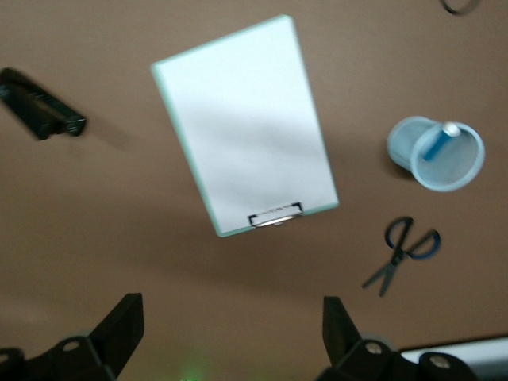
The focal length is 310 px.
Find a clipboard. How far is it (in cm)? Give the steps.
Pixel: (235, 91)
Opposite edges: (220, 39), (285, 219)
Apparent size = √((285 - 220)² + (219 - 39)²) = 191 px
True size ≈ 30.6 cm
Distance = focal length × true size / apparent size = 310 × 30.6 / 191 = 49.7 cm
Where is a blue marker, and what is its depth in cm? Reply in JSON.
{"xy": [450, 131], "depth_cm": 36.7}
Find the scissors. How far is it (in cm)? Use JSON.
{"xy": [401, 254], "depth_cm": 54.9}
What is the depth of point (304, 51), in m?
0.458
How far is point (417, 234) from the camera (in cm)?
53.7
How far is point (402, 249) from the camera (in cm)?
54.6
